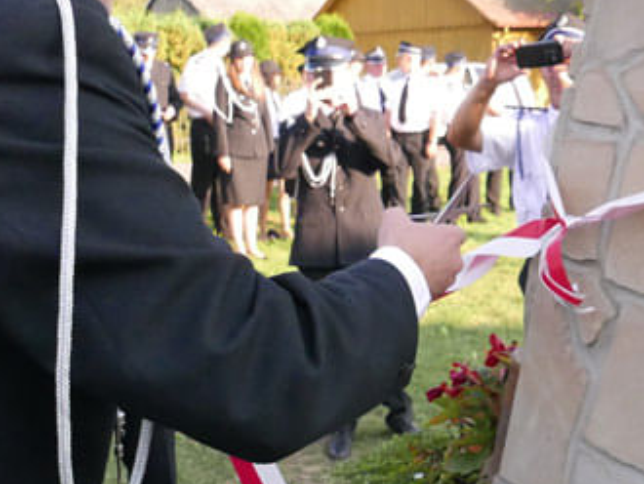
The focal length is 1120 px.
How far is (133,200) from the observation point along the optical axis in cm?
148

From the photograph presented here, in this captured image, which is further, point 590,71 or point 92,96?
point 590,71

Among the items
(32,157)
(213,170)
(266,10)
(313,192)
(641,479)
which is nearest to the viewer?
(32,157)

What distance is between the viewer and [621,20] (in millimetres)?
2407

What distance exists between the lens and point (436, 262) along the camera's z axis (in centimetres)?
189

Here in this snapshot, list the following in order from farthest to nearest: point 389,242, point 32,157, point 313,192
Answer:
point 313,192 > point 389,242 > point 32,157

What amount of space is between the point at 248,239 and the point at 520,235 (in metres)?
9.32

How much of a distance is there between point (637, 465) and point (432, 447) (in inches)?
33.1

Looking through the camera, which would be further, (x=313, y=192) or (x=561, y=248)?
(x=313, y=192)

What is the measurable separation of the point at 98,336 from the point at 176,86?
1315 centimetres

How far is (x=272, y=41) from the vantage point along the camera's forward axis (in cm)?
2659

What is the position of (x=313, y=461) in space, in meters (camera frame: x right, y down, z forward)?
(-0.04, 1.16, 6.07)

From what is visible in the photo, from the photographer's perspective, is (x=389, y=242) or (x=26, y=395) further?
(x=389, y=242)

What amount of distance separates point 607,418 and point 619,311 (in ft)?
0.76

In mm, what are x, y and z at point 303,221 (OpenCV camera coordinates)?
(-101, -120, 6516)

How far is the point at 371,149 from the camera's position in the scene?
663 cm

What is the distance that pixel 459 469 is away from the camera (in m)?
2.88

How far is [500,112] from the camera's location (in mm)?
6619

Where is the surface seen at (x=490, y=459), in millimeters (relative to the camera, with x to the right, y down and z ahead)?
(426, 549, 2823)

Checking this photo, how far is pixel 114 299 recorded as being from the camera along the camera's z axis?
1452mm

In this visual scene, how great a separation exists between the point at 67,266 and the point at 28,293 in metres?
0.07

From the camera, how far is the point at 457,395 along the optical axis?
2.98 m

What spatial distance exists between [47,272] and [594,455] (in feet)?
4.57
